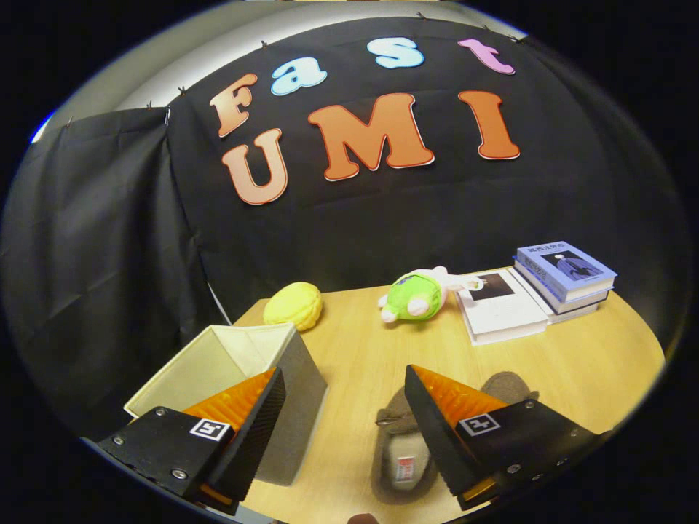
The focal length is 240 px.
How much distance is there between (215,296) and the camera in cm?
111.2

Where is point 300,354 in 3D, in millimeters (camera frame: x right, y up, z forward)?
(-68, -147, 303)

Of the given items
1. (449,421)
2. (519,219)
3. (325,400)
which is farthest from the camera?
(519,219)

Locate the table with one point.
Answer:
[599,364]

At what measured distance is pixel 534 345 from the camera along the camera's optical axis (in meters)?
0.319

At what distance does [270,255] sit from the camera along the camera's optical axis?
3.074 ft

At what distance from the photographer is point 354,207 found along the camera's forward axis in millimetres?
779

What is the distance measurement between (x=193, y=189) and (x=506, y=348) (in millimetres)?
1296

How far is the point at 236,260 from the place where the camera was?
0.989m

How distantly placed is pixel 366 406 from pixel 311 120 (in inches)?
36.05

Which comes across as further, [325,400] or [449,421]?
[325,400]

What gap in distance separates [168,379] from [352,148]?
82.7 centimetres

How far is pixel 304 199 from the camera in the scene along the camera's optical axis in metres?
0.807

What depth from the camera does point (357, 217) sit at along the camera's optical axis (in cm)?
79.1

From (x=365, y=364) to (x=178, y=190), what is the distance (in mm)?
1194

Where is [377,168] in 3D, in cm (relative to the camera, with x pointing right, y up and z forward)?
(9.1, 34.4, 70.8)

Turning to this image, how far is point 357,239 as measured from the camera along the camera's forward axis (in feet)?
2.693

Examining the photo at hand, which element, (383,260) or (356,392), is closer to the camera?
(356,392)
